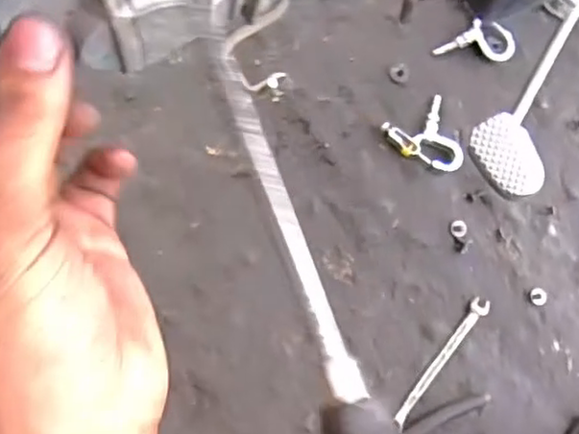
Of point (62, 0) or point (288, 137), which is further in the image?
point (288, 137)

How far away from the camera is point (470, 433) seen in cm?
58.9

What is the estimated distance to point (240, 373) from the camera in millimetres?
601

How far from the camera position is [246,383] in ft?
1.972

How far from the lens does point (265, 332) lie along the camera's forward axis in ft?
1.970

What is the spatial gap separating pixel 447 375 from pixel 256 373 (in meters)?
0.173

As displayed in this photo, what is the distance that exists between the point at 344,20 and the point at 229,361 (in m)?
0.337

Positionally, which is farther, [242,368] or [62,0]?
[242,368]

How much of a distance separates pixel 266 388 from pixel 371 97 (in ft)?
0.936

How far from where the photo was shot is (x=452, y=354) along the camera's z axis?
59.6 centimetres

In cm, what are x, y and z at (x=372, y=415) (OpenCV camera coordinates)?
(2.2, 5.3, 17.6)

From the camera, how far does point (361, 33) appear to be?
0.633 meters

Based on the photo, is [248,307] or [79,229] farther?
[248,307]

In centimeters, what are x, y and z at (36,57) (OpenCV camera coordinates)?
(-6.8, -4.3, 18.4)

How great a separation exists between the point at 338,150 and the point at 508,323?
0.740ft

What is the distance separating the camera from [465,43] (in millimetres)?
624

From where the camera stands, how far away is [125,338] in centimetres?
20.7

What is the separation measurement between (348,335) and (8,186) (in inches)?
18.36

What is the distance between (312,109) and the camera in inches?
24.42

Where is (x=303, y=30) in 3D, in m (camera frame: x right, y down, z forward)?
(0.014, -0.178, 0.624)

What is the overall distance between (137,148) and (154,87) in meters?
0.062
